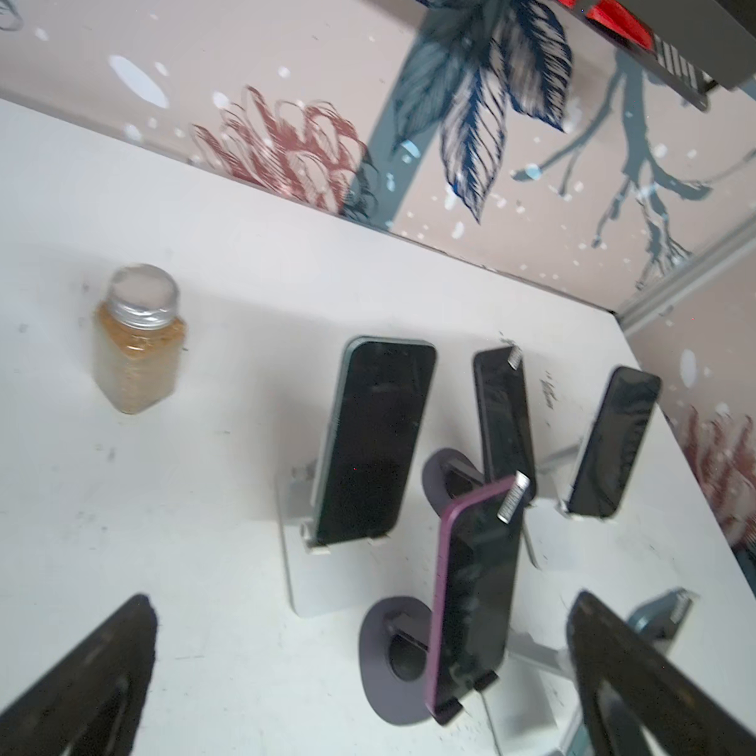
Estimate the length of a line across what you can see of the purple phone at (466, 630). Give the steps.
Actual span ≈ 15.5 cm
Edges: (455, 715), (486, 484)
Apparent span = √((486 - 455)² + (715 - 484)²) = 233 px
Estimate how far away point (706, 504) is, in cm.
65.9
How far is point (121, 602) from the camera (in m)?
0.285
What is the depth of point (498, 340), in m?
0.633
